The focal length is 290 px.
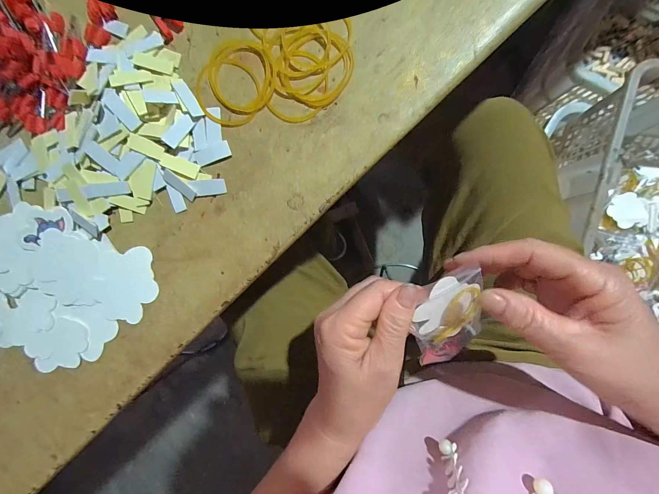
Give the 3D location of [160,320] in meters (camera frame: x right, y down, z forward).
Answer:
(-0.135, 0.059, 0.235)

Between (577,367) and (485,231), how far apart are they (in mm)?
194

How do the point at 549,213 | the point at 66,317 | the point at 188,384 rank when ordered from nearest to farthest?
the point at 66,317 → the point at 549,213 → the point at 188,384

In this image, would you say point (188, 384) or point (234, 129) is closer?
point (234, 129)

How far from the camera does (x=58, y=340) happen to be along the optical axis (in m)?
0.245

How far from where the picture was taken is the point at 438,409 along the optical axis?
0.261 m

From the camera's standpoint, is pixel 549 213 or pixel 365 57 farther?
pixel 549 213

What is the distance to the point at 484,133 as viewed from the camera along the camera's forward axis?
0.326 metres

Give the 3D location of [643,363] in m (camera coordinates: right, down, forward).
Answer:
(0.171, 0.063, 0.160)

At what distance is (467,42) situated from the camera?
19.4cm

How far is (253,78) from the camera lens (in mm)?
215

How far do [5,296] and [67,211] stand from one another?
0.327ft

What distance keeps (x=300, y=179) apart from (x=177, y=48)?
0.447 feet

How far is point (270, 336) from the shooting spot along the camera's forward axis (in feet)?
1.058

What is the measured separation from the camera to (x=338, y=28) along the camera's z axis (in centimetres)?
20.4

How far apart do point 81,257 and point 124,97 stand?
0.128 m

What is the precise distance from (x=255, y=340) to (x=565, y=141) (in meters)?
0.640

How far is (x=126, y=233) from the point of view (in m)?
0.235

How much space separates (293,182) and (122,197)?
13.6cm

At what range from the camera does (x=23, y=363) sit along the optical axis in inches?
10.05

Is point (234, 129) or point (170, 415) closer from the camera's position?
point (234, 129)

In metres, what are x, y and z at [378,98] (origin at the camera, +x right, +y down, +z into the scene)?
(0.034, -0.103, 0.204)

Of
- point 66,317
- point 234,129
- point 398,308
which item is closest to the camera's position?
point 398,308
